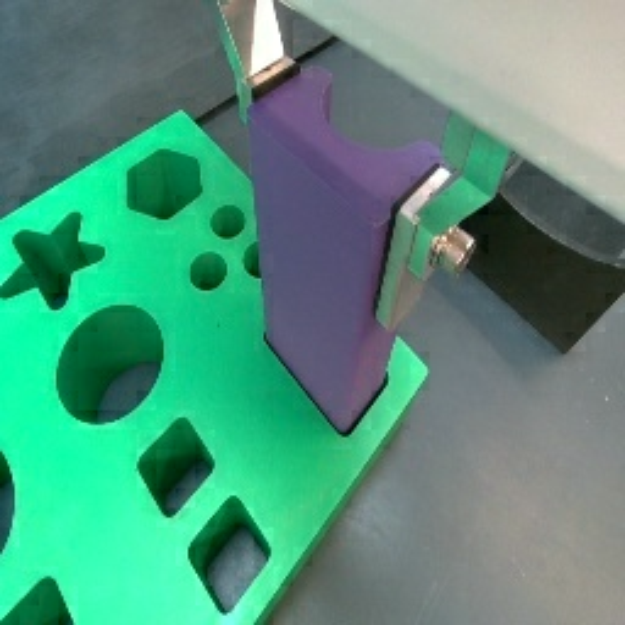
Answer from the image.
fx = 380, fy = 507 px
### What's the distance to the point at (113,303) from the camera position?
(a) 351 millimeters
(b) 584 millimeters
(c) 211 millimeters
(c) 211 millimeters

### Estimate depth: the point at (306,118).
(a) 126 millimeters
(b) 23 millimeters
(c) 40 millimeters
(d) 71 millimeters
(a) 126 millimeters

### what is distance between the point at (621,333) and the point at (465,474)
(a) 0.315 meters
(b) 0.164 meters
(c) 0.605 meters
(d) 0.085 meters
(b) 0.164 meters

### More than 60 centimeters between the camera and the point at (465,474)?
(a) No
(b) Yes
(a) No

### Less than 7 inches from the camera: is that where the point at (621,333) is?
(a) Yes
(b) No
(b) No

